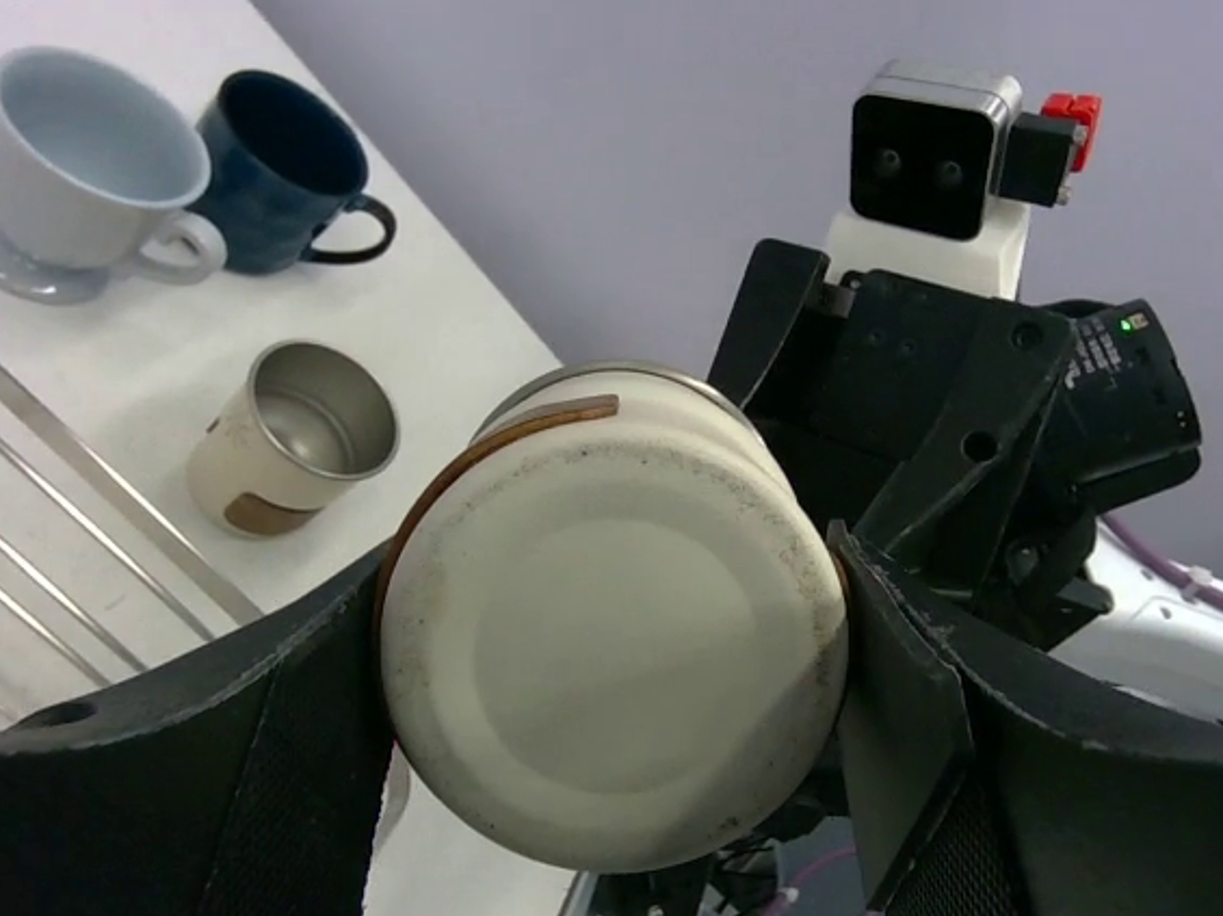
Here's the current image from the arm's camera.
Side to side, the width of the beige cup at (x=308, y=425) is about 0.065 m.
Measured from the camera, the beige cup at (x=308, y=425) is 0.447 m away.
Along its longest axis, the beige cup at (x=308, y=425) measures 0.104 m.
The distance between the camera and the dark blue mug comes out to 0.511 m.
